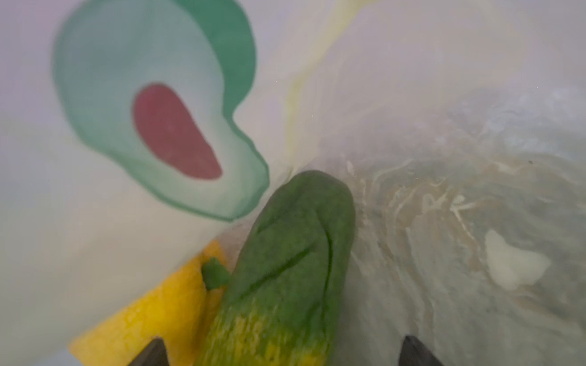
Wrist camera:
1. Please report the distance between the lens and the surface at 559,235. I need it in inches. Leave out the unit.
4.6
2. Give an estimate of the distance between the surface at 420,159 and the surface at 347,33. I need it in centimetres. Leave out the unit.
9.2
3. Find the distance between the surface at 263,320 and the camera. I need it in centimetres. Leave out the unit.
9.7
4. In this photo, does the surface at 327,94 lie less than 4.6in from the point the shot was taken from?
nope
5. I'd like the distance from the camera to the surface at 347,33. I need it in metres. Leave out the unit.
0.188
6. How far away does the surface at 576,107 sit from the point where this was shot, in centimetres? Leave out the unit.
13.0
